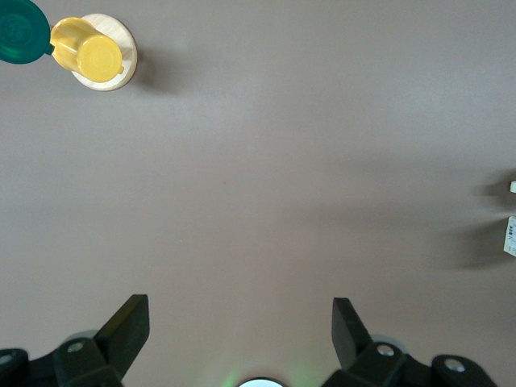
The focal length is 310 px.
To be level with the green cap, the gripper must still advance 168 mm.
Lining up the fingers on the green cap means moving them 227 mm left and 222 mm up.
